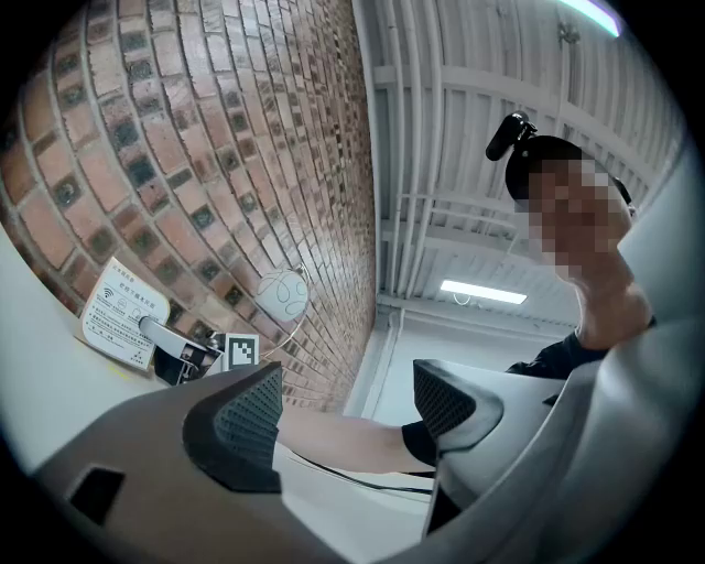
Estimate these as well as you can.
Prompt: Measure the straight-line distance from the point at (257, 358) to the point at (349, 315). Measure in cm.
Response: 122.4 cm

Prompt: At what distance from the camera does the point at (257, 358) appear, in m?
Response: 0.254 m

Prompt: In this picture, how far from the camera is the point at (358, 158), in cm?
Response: 94.3 cm

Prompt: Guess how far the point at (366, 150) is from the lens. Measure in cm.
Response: 103.6 cm

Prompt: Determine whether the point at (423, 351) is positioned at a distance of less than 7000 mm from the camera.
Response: Yes

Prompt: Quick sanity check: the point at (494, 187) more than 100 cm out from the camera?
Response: Yes

